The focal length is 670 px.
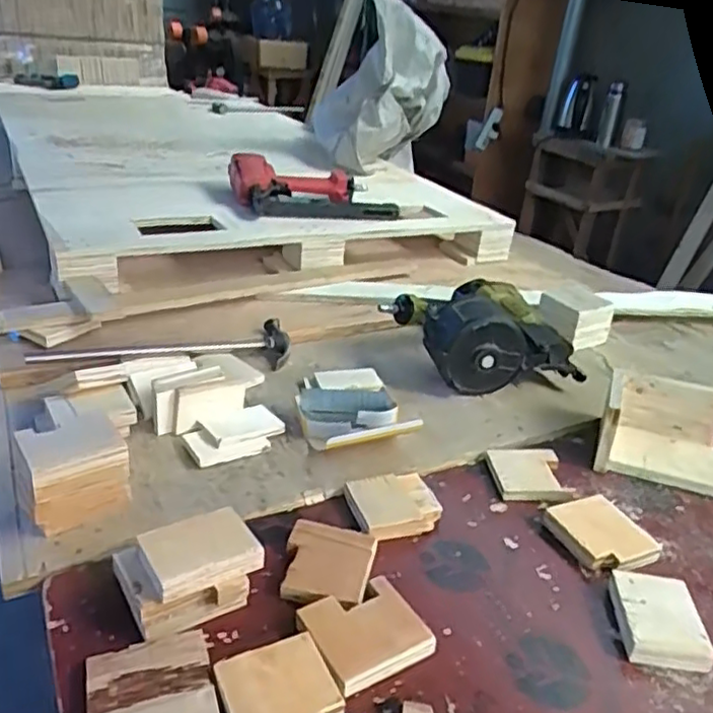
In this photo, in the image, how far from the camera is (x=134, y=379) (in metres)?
0.829

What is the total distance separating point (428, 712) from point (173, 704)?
0.621ft

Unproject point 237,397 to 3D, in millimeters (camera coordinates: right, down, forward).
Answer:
(-150, 51, 845)

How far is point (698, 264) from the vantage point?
2236 millimetres

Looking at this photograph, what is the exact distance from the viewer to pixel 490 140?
2.741 m

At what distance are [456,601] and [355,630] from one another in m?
0.113

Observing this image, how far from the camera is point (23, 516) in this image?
67.5 centimetres

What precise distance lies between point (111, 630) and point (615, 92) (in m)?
2.327

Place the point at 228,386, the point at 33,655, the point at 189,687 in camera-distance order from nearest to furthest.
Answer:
the point at 189,687, the point at 228,386, the point at 33,655

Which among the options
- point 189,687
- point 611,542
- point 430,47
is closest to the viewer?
point 189,687

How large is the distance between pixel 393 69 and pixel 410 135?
0.586 feet

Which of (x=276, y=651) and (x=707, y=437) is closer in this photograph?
(x=276, y=651)

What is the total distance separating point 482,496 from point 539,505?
6.3 cm

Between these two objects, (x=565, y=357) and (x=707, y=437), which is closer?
(x=707, y=437)

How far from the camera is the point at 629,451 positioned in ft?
2.792

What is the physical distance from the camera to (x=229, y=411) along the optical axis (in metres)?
0.837

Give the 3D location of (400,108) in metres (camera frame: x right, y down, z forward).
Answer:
(0.109, -0.623, 1.667)

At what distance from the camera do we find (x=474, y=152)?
279.7cm

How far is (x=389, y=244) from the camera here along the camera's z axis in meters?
1.363

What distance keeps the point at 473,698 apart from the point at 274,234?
836 millimetres

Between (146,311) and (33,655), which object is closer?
(146,311)

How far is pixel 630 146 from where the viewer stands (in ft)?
7.637

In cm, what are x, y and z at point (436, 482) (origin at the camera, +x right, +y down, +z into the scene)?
(9.4, 14.8, 79.2)
